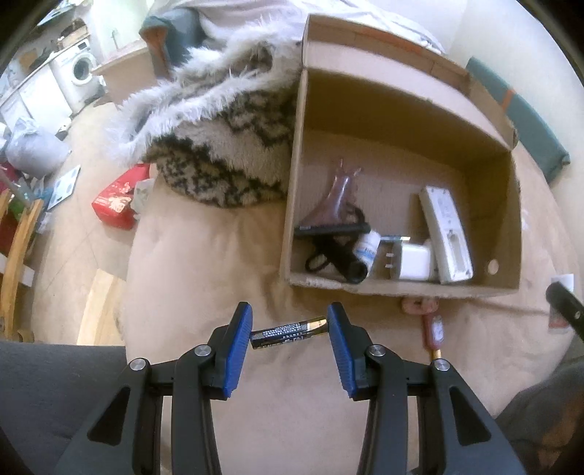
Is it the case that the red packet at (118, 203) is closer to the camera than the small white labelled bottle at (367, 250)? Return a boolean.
False

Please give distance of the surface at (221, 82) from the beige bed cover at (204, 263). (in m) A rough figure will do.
Approx. 0.22 metres

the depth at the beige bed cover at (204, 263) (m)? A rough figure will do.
Approx. 0.23 metres

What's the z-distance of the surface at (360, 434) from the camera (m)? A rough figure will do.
Approx. 0.17 metres

